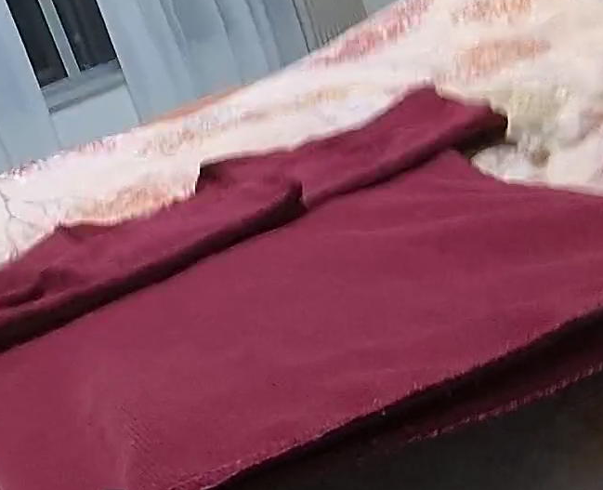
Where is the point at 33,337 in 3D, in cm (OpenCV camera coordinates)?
(-17.6, 6.0, 42.9)

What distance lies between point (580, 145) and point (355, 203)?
22.1 cm

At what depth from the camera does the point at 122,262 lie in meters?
0.49

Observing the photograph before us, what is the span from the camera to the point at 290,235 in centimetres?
45.6

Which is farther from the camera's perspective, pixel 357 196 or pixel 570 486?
pixel 357 196

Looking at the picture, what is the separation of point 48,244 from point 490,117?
0.40 m

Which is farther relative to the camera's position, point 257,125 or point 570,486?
point 257,125

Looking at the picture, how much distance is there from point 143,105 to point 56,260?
8.320ft

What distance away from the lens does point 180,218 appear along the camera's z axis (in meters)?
0.55

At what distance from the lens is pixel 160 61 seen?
2.93 m

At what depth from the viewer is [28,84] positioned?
2675 millimetres

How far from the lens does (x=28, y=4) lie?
331.2 centimetres

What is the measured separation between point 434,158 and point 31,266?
337 millimetres

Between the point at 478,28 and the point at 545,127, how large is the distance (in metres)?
0.46

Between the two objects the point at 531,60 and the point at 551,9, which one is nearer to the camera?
the point at 531,60

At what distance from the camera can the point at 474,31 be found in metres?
1.00

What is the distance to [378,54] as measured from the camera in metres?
1.04

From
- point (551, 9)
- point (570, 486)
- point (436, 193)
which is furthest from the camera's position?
point (551, 9)

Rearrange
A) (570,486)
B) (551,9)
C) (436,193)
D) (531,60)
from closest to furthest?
(570,486) → (436,193) → (531,60) → (551,9)

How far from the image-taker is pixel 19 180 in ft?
2.72

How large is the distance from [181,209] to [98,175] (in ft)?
0.85

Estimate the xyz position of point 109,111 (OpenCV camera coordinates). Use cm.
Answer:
(-81.1, -59.4, 287.8)

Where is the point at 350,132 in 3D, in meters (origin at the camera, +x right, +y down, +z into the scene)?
(0.047, -0.103, 0.632)
